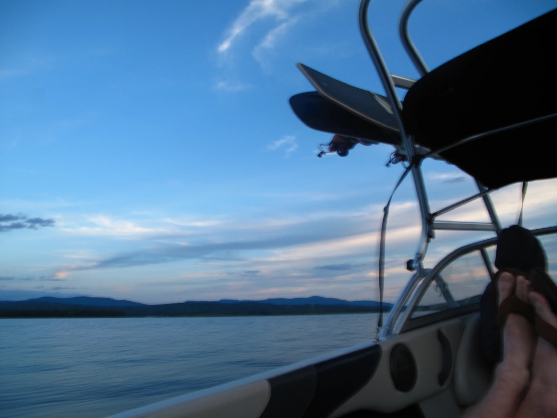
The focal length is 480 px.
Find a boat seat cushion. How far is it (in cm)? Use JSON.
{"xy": [470, 366], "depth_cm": 204.1}
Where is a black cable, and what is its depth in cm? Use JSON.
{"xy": [382, 249], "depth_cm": 227.4}
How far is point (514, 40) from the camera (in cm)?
165.0
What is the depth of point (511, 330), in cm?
163.0
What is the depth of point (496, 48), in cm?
168.6
